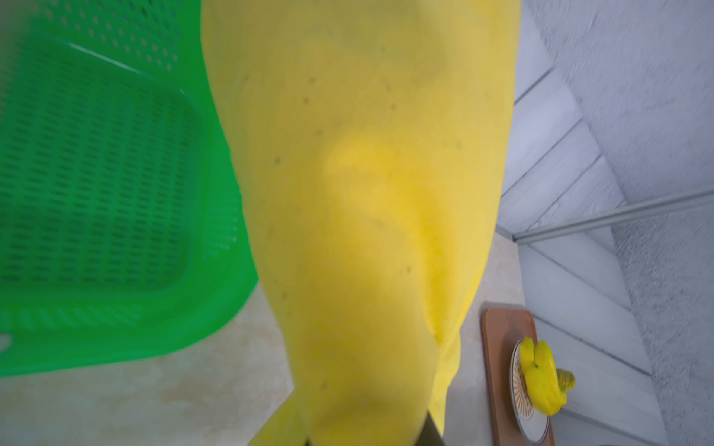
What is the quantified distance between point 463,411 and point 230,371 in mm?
408

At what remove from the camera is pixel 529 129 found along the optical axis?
0.460 meters

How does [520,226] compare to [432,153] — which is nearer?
[432,153]

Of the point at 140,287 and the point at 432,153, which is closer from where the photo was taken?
the point at 432,153

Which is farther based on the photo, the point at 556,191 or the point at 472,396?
the point at 556,191

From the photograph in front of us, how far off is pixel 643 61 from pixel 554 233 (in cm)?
46.0

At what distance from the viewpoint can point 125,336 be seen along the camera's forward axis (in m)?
0.144

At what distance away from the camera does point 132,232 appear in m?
0.212

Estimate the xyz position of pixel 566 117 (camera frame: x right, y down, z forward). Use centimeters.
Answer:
(36.6, -18.0, 44.0)

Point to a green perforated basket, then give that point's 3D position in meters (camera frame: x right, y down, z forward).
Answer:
(96, 173), at (-0.219, -0.041, 0.207)

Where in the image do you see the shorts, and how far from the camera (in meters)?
(367, 193), 0.058 meters

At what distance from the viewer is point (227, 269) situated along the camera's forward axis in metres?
0.173

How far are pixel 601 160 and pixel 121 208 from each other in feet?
2.550

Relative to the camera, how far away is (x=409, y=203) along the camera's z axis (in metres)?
0.061

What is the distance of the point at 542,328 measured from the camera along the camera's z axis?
69.9 cm

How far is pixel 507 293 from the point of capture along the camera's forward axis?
67.1cm

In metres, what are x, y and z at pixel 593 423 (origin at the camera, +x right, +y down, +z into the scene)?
(0.565, 0.447, 0.601)

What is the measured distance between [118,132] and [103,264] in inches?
4.31

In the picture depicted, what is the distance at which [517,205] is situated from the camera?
0.684 m
